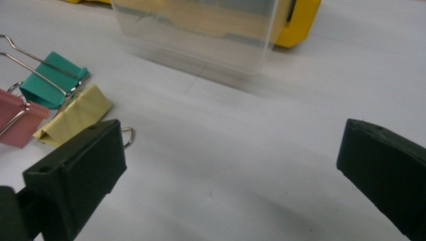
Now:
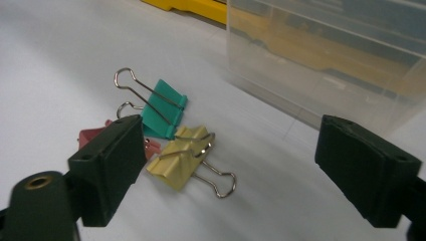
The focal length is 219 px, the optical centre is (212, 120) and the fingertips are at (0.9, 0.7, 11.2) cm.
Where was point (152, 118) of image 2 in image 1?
[41, 87]
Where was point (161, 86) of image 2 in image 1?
[53, 58]
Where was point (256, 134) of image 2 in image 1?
[158, 92]
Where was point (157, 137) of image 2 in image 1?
[49, 105]
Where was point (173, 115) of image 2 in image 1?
[69, 85]
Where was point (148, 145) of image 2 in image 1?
[29, 107]
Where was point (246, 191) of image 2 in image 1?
[145, 141]
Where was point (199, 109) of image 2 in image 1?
[101, 80]
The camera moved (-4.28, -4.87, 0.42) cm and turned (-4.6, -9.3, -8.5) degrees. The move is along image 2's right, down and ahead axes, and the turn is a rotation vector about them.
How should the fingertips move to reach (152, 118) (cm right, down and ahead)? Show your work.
Match in image 1: (41, 87)
Lens distortion: small
With the camera's turn undone = (41, 87) rotated by (4.6, 9.3, 8.5) degrees = (97, 53)
Disparity in y = 53 - 118 = -65 px
Pixels from centre = 53 - 120 = -67 px
Depth = (focal length × move down - pixels from centre × move ahead) / disparity = (219 × (-4.87) - (-67) × 0.42) / (-65) = (-1066.53 - (-28.14)) / (-65) = -1038.39 / (-65) = 16.0 cm
Right of the camera = (x - centre x) × depth / focal length = (152 - 212) × 16.0 / 219 = -4.4 cm
Down from the camera = (y - centre y) × depth / focal length = (118 - 120) × 16.0 / 219 = -0.1 cm
Offset = (right, down, depth) - fingertips = (-4.4, -0.1, 16.0) - (0.9, 0.7, 11.2) = (-5.3, -0.8, 4.8) cm
Between the fingers? no
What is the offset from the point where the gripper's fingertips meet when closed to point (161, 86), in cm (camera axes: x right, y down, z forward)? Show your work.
Match in image 1: (53, 58)
Lens distortion: small
With the camera's turn undone = (53, 58) rotated by (4.6, 9.3, 8.5) degrees = (109, 26)
Disparity in y = 26 - 86 = -60 px
Pixels from centre = 26 - 120 = -94 px
Depth = (focal length × move down - pixels from centre × move ahead) / disparity = (219 × (-4.87) - (-94) × 0.42) / (-60) = (-1066.53 - (-39.48)) / (-60) = -1027.05 / (-60) = 17.1 cm
Right of the camera = (x - centre x) × depth / focal length = (161 - 212) × 17.1 / 219 = -4.0 cm
Down from the camera = (y - centre y) × depth / focal length = (86 - 120) × 17.1 / 219 = -2.7 cm
Offset = (right, down, depth) - fingertips = (-4.0, -2.7, 17.1) - (0.9, 0.7, 11.2) = (-4.9, -3.4, 5.9) cm
Between the fingers? no
